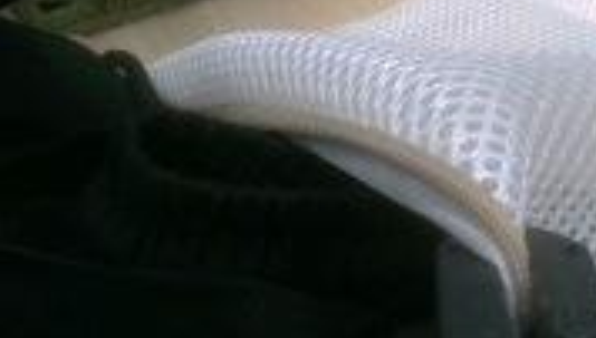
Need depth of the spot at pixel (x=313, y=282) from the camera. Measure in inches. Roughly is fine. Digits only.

6

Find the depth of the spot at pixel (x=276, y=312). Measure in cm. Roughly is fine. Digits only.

15

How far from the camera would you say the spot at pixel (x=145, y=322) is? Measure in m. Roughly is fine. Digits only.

0.15

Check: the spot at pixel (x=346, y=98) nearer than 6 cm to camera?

No

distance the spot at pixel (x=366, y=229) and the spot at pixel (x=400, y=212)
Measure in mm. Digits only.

9

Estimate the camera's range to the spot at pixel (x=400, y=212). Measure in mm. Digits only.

140

